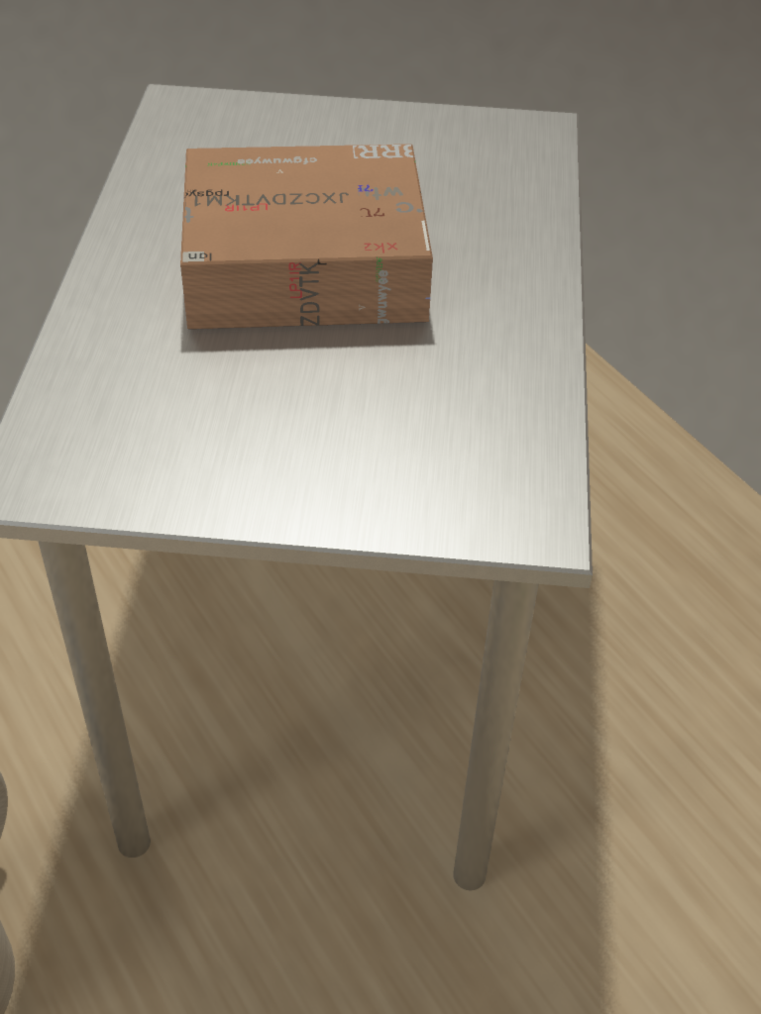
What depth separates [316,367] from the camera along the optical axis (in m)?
0.43

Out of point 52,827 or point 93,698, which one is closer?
point 93,698

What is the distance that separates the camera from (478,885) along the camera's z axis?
55.5cm

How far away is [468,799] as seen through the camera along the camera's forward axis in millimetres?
507

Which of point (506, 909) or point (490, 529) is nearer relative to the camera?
point (490, 529)

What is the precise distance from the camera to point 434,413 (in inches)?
16.24

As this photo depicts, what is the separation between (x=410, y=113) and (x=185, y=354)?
0.18m

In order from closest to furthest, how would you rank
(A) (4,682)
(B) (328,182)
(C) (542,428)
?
1. (C) (542,428)
2. (B) (328,182)
3. (A) (4,682)

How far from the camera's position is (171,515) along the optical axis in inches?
14.91

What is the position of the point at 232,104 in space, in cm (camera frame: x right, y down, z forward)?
(-6.4, -17.4, 54.4)

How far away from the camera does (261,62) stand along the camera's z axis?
2.60m

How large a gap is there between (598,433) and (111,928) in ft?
1.31

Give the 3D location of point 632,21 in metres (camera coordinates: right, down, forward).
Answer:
(0.553, -1.066, 2.767)

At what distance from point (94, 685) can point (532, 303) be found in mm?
213

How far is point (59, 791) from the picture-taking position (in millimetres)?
586

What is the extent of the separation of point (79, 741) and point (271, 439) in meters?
0.27

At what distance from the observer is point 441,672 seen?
25.08 inches
